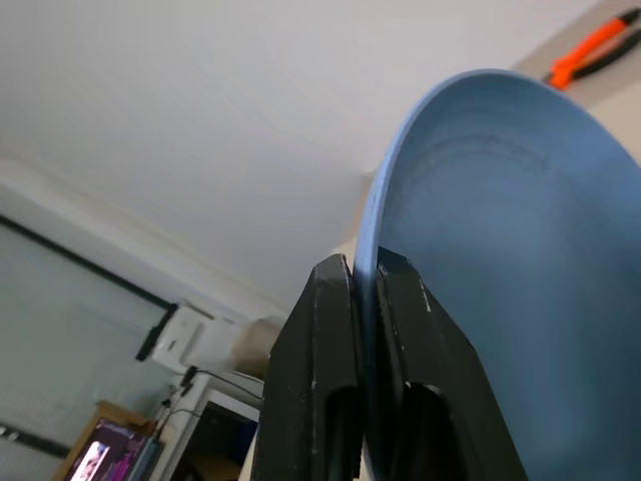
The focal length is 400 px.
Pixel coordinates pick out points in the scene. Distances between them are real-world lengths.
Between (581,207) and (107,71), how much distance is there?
38.80 inches

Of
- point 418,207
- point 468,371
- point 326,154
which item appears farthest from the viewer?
point 326,154

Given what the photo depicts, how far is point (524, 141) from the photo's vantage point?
0.531ft

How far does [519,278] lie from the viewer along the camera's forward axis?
0.513 ft

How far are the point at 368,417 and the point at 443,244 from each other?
0.267 feet

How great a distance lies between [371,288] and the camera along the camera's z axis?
77 mm

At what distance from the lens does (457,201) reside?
0.468 ft

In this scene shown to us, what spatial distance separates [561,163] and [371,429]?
0.157 metres

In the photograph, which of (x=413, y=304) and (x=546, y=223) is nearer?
(x=413, y=304)

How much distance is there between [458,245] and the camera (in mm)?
141

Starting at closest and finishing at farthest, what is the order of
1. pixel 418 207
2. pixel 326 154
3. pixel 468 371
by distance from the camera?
1. pixel 468 371
2. pixel 418 207
3. pixel 326 154

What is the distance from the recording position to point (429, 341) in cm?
6.4

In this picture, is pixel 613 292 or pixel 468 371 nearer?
pixel 468 371

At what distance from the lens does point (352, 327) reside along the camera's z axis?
66 mm

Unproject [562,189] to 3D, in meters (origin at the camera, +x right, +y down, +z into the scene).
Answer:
(0.109, -0.022, 0.174)

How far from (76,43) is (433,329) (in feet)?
3.415

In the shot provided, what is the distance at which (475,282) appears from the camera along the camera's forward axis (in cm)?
14.3

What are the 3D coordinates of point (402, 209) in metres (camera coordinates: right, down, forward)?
(0.027, -0.009, 0.124)

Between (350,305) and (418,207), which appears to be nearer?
(350,305)

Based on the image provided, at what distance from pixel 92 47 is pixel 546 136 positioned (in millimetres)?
959

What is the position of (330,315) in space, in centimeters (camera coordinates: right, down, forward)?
(0.2, 1.3, 6.8)

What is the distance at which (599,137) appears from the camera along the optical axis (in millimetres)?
169

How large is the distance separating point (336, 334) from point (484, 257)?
0.337 feet
